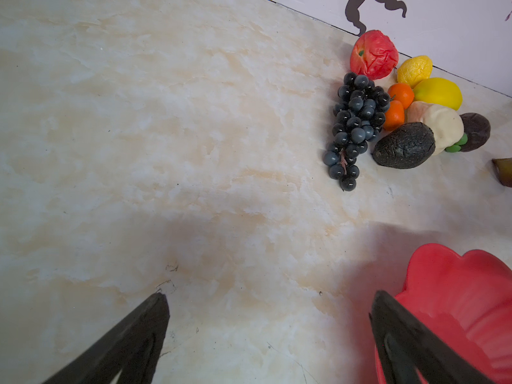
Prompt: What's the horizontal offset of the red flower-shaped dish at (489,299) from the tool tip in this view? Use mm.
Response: 245 mm right.

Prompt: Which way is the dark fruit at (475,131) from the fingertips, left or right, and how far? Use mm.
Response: 334 mm right.

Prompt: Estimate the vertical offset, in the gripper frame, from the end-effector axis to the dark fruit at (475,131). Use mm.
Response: 4 mm up.

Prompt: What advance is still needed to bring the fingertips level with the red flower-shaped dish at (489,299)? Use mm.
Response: 94 mm.

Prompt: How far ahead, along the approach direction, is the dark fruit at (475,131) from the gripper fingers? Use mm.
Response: 278 mm.

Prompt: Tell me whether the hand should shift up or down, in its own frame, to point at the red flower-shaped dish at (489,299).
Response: Down.

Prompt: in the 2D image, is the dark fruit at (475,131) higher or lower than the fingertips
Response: Higher.

